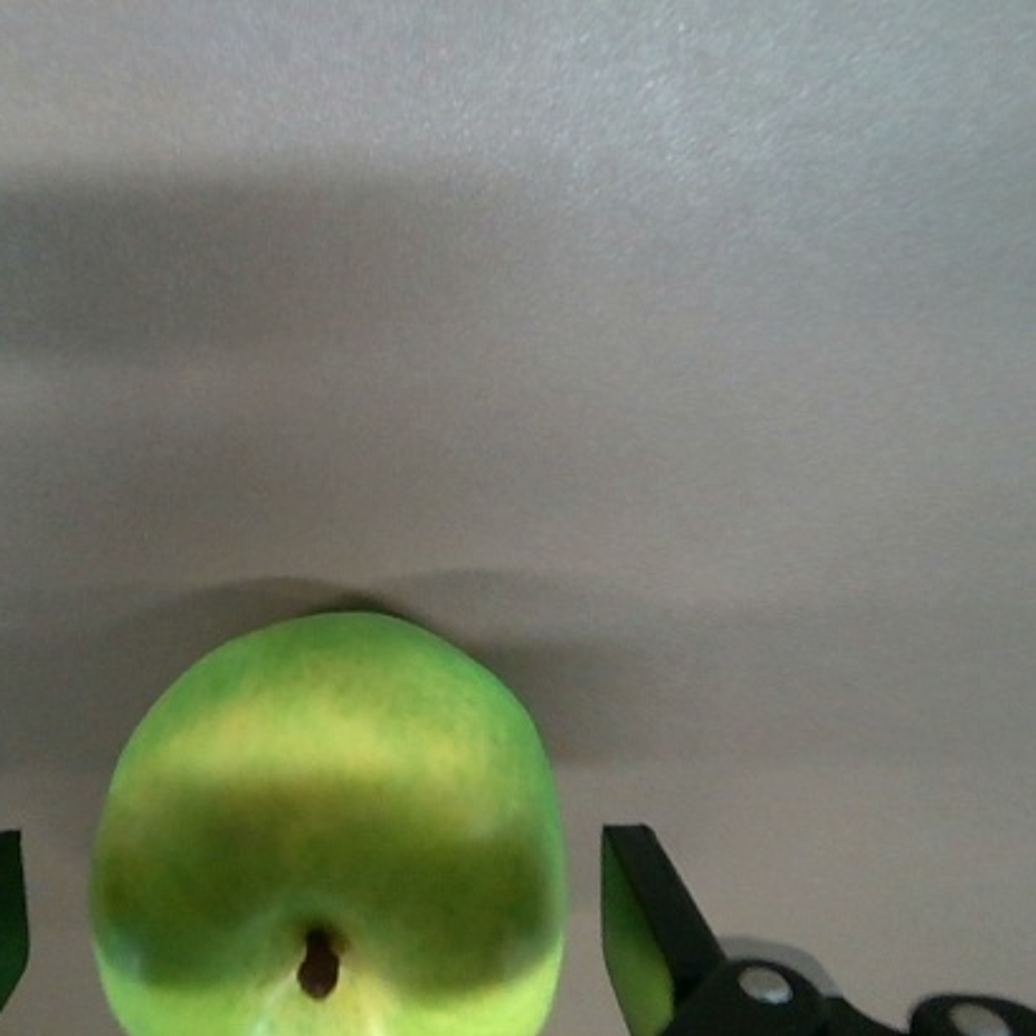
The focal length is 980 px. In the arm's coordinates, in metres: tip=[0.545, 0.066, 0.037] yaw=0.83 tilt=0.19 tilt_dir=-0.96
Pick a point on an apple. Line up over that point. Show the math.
Apple: pixel (325, 880)
Spot straight below the gripper: (313, 847)
Offset right in the picture ≈ 0.005 m
Offset up in the picture ≈ 0.014 m (measured parallel to the ground, though from here the point appears below the landing spot)
Picture right, in the arm's axes = (cos(yaw), sin(yaw)) = (cos(0.83), sin(0.83)) = (0.675, 0.738)
Picture up, in the arm's axes = (-sin(yaw), cos(yaw)) = (-0.738, 0.675)
Move = offset right × picture right + offset up × picture up = 0.005 × (0.675, 0.738) + 0.014 × (-0.738, 0.675) = (-0.007, 0.013) m
New position = tip + move = (0.545, 0.066) + (-0.007, 0.013) = (0.538, 0.079) m
Distance to move = √((-0.007)² + 0.013²) = 0.015 m
Lined up before moving (within 0.02 m)? 0.015 < 0.02, so yes
